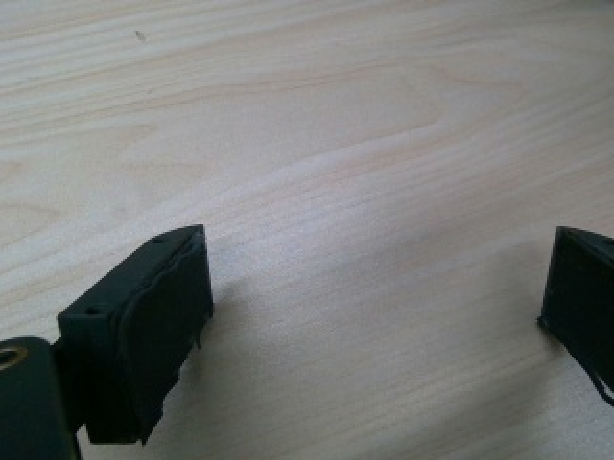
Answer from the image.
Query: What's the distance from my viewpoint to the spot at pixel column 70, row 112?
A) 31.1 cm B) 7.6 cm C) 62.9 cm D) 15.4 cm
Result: D
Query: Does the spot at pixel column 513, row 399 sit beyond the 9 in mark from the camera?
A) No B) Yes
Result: A
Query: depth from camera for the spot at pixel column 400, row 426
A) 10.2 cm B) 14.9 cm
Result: A
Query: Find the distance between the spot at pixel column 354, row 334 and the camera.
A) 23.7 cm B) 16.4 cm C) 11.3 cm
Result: C
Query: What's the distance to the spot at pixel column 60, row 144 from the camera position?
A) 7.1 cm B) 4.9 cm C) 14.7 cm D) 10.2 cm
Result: C
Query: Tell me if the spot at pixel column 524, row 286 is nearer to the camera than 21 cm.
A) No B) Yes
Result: B
